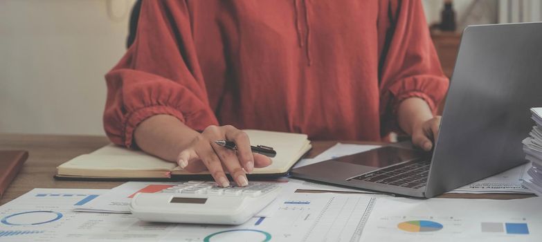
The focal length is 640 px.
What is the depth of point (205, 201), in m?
0.701
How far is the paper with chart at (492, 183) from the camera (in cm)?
86.5
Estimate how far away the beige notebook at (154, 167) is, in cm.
98.7
